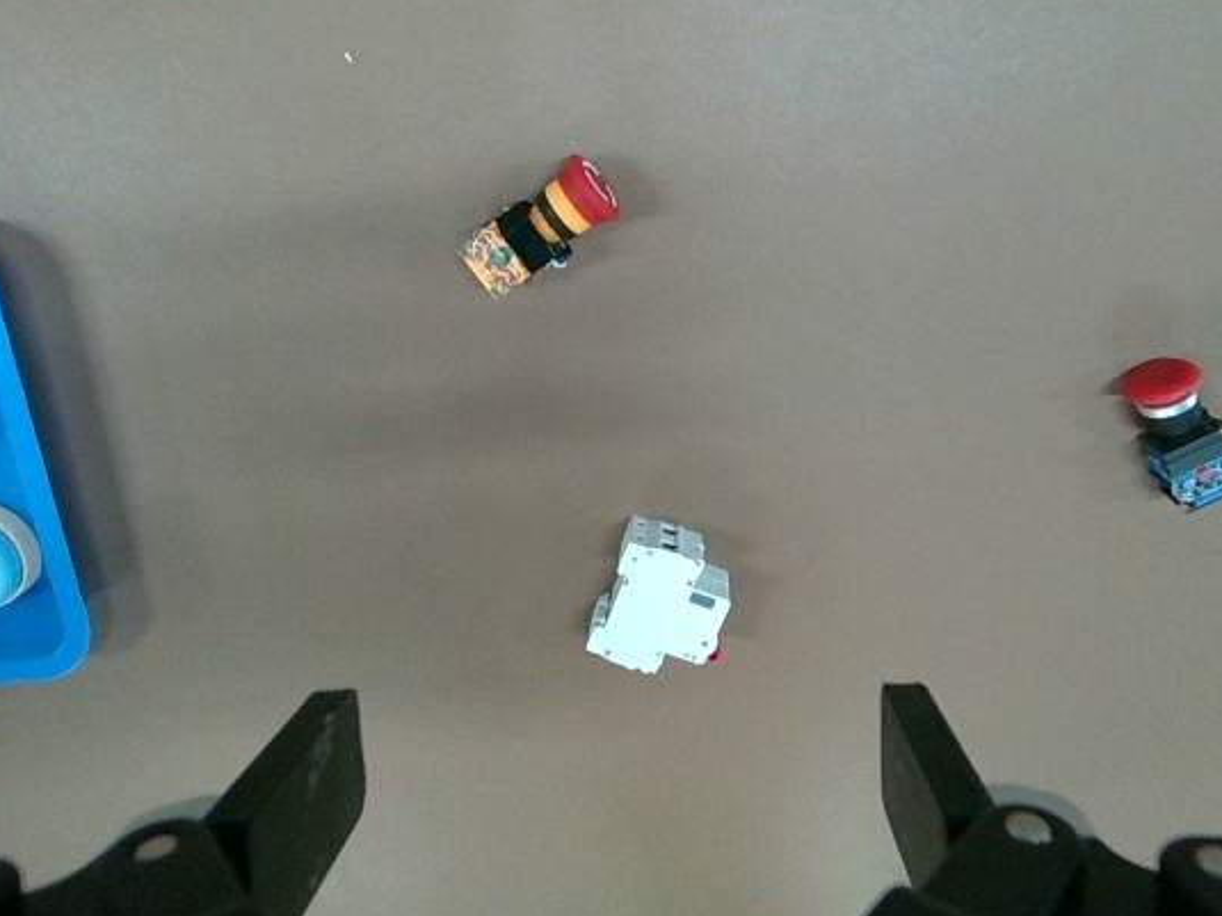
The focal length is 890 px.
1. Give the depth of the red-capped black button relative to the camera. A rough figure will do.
46 cm
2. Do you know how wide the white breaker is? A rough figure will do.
6 cm
